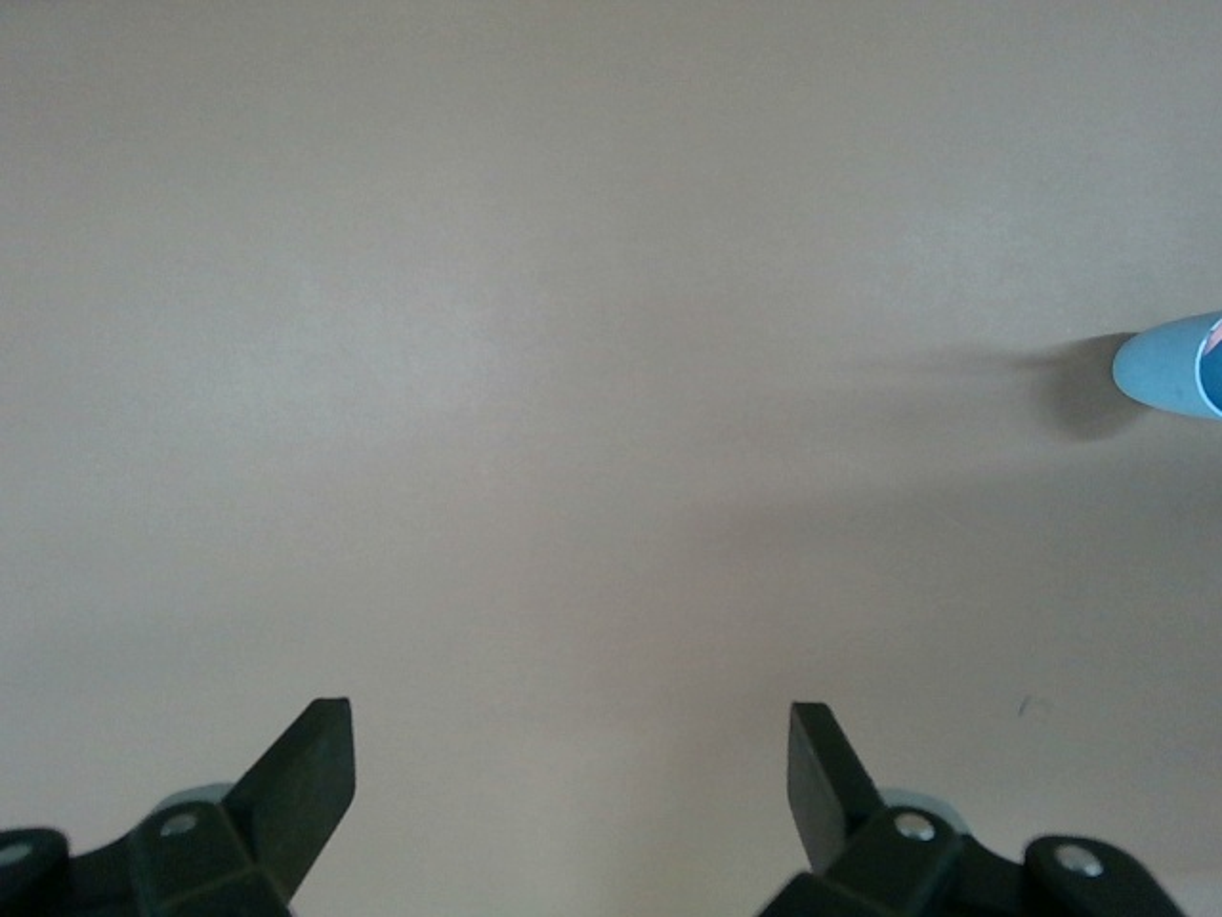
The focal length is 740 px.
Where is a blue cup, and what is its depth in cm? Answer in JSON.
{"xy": [1169, 369], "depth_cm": 51.1}
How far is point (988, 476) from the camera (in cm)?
59.6
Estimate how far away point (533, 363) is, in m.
0.590
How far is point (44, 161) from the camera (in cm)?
57.6
